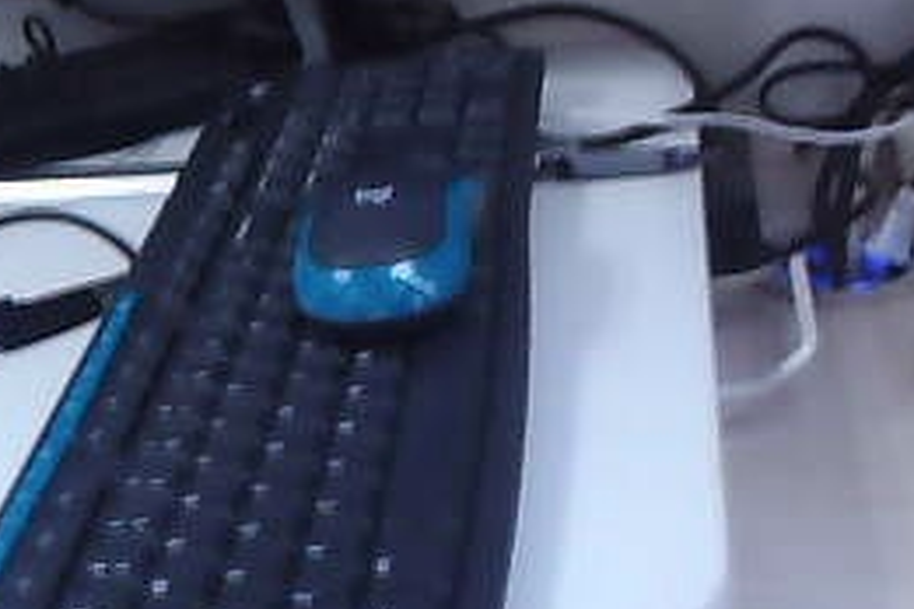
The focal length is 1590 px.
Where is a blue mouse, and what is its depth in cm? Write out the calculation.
Location: (386, 232)
Edges: (299, 246), (474, 246)
Size in the image = 474 - 299 = 175 px
Physical size ≈ 5.3 cm
Depth = focal length · physical size / size in the image = 1590 · 5.3 / 175 = 48.2 cm
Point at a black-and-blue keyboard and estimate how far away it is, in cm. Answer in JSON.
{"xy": [232, 589], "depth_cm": 39.7}
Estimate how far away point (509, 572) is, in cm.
40.1
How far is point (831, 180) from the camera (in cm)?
67.3
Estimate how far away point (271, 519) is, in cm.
41.9
